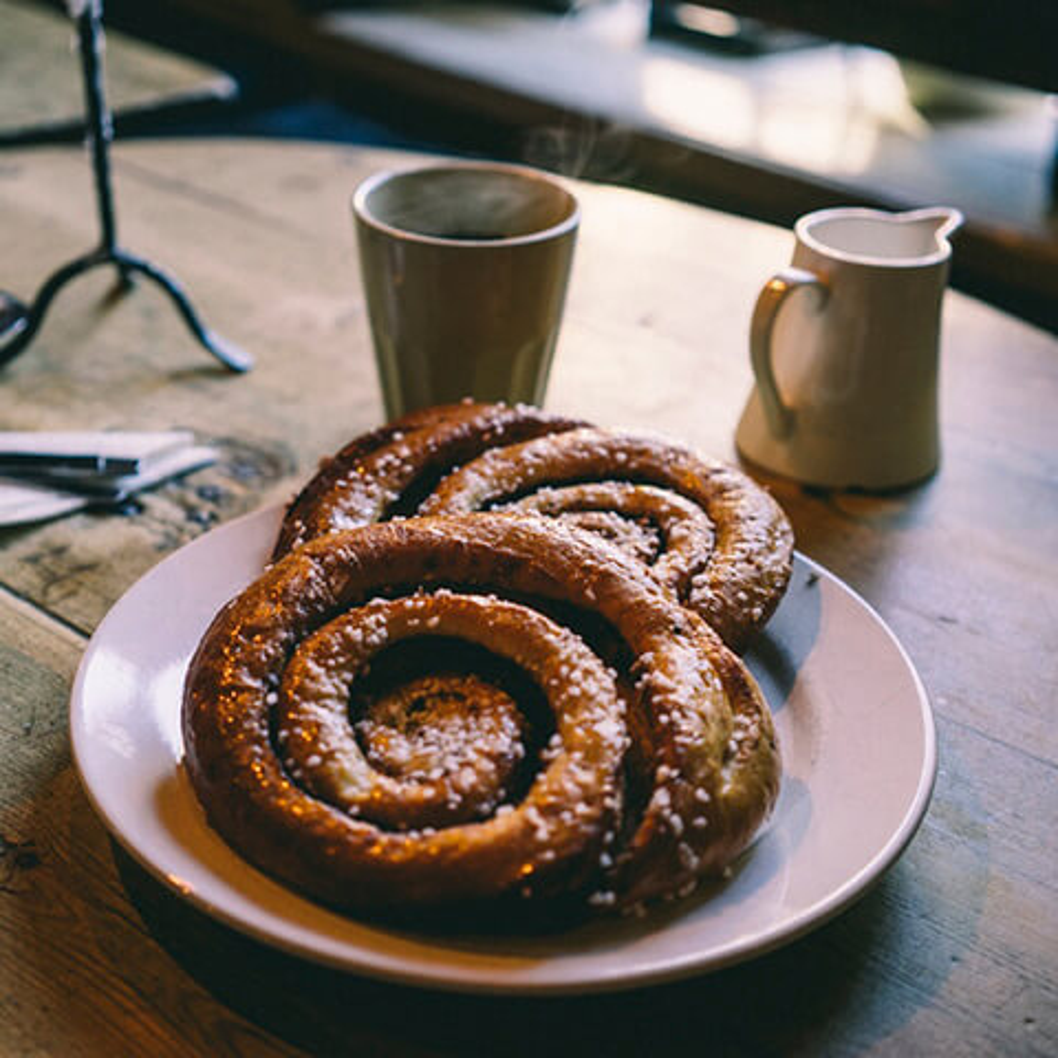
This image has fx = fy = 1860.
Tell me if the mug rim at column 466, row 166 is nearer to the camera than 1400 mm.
yes

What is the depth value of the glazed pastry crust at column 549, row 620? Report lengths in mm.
The camera is 507 mm from the glazed pastry crust at column 549, row 620.

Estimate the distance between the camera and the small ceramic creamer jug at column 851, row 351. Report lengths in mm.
Roughly 646 mm from the viewpoint.

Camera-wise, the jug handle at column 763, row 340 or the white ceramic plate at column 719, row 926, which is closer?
Going with the white ceramic plate.

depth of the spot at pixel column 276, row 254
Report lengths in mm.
840 mm or so.

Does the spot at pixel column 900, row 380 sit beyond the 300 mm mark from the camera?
yes

